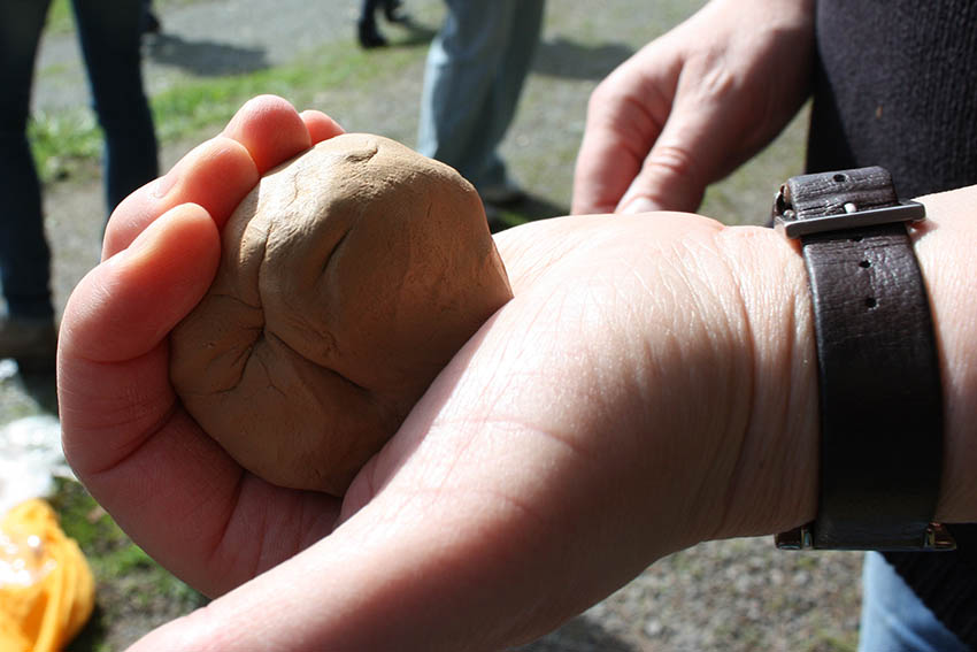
Distance of the wristwatch @ (867, 363) from the lens? In centimetres, please.
21.6 centimetres
How far away does the ball of clay @ (336, 307) sit from the point where this was shot? In centimetres, please.
24.9 centimetres
Could you work out the distance between the wristwatch @ (867, 363) and the ball of clay @ (336, 307)? In centimetres, please.
9.4 centimetres
